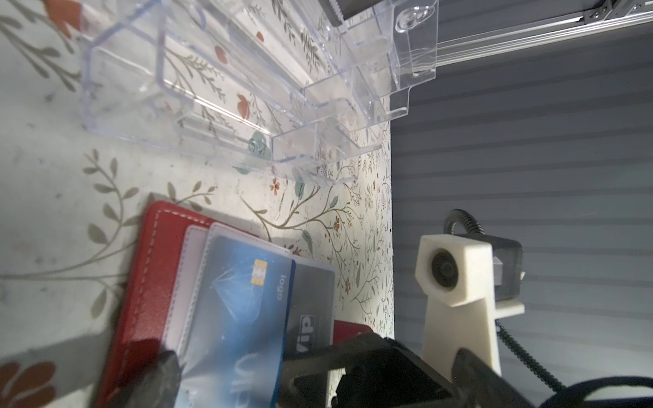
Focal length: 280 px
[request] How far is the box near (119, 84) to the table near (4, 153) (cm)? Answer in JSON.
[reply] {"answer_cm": 3.6}
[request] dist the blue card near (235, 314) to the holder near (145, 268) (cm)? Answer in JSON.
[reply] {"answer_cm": 4.1}
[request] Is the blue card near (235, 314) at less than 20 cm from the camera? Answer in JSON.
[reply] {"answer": true}
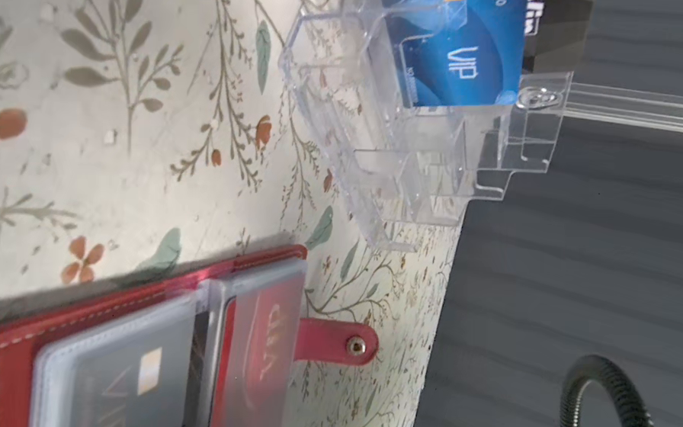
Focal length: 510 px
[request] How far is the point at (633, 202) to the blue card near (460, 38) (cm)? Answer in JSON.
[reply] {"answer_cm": 70.4}
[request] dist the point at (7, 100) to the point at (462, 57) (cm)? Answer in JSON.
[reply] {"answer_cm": 18.8}
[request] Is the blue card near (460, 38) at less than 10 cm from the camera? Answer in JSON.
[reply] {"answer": false}
